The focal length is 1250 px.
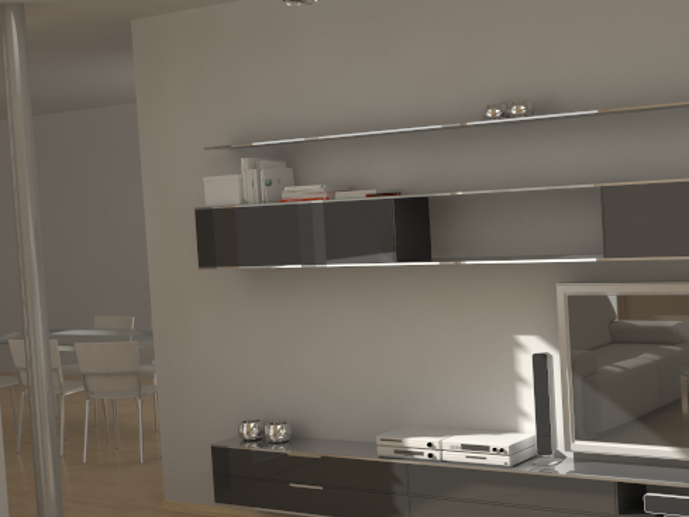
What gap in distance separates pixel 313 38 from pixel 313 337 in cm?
148

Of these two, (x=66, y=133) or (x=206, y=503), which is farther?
(x=66, y=133)

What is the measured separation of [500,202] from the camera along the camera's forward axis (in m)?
5.60

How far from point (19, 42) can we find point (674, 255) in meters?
3.30

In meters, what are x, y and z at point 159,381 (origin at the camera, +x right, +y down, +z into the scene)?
(-1.02, 0.68, 6.94)

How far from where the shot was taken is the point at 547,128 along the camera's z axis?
17.8ft

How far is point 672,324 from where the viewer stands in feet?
16.6

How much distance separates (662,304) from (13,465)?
16.5 feet

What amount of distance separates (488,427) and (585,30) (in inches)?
72.3

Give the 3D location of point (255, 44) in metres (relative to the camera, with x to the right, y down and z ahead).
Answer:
(-0.45, -1.09, 6.36)

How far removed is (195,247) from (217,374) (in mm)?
688

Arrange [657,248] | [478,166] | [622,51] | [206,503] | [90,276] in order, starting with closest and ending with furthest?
[657,248] < [622,51] < [478,166] < [206,503] < [90,276]

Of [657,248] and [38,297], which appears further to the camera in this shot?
[38,297]

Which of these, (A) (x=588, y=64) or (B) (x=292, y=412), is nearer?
(A) (x=588, y=64)

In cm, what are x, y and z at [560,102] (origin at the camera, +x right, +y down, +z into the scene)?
(93, -68, 539)

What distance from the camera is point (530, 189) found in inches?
204

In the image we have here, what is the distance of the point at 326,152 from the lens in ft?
20.2

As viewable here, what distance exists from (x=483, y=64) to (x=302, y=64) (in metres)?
1.03

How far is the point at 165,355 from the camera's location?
22.6 feet

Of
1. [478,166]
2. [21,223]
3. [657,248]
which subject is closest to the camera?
[657,248]

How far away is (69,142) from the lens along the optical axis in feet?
41.9

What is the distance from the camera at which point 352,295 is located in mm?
6122

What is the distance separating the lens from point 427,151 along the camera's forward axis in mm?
5806
